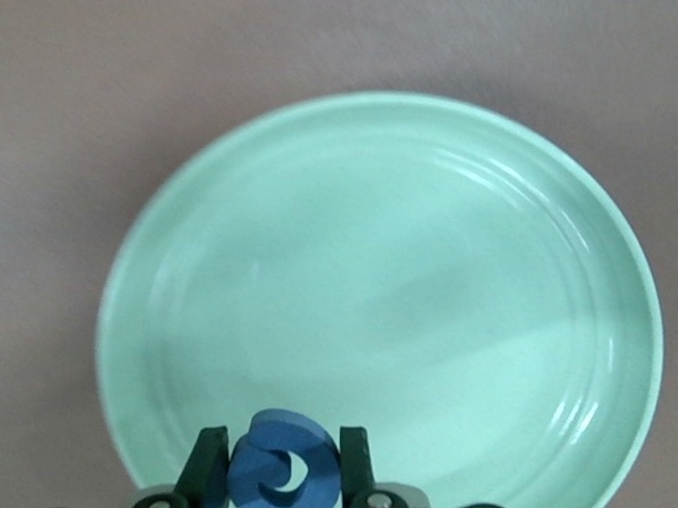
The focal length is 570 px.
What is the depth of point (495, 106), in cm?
19.8
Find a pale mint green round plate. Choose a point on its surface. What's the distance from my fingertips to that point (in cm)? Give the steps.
Where the fingertips would meet: pixel (282, 457), depth ≈ 16.4 cm
Pale mint green round plate: pixel (393, 264), depth ≈ 21.0 cm
Ahead = object depth - fingertip depth = 21.0 - 16.4 = 4.6 cm
Right of the fingertips ≈ 3.8 cm
Down from the fingertips ≈ -5.5 cm
Distance = √(ahead² + right² + down²) = √(4.6² + 3.8² + (-5.5)²) = 8.1 cm
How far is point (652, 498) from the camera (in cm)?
23.2
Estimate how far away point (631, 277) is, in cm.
18.4
